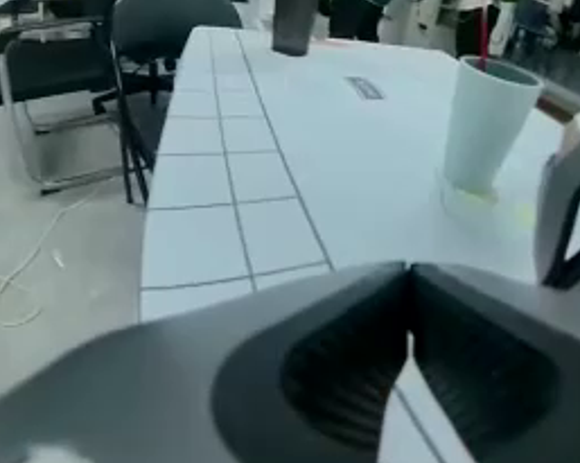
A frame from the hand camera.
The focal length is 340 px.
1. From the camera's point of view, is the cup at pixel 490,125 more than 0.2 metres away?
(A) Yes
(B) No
A
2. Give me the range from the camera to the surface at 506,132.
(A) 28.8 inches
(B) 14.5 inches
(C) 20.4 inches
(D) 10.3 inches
D
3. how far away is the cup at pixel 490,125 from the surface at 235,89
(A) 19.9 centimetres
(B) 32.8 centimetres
B
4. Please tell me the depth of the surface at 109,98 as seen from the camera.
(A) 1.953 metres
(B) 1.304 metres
A
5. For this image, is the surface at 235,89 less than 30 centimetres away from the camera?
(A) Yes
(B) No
B
